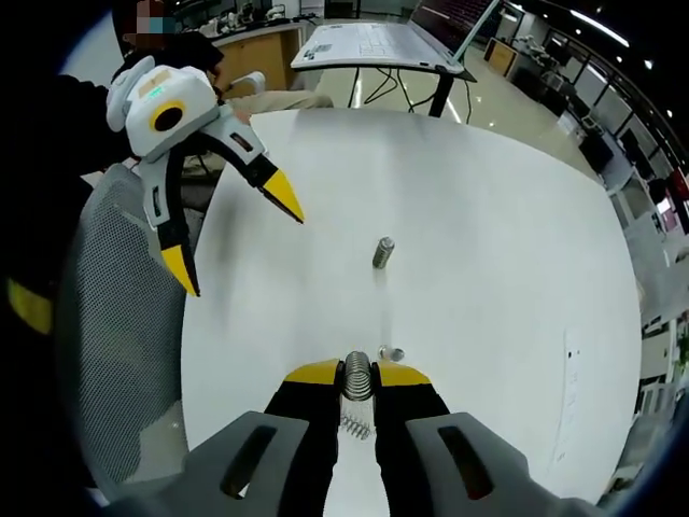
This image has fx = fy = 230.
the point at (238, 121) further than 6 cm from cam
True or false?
True.
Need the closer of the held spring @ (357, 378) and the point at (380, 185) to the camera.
The closer one is the held spring @ (357, 378).
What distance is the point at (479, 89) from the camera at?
199.1 cm, roughly.
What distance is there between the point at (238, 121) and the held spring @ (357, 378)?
Best guess: 21.1 cm.
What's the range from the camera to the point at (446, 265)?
Maybe 27.1 cm.
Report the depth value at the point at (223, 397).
I'd say 19.9 cm.
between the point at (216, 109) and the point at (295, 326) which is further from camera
The point at (295, 326), I'd say.
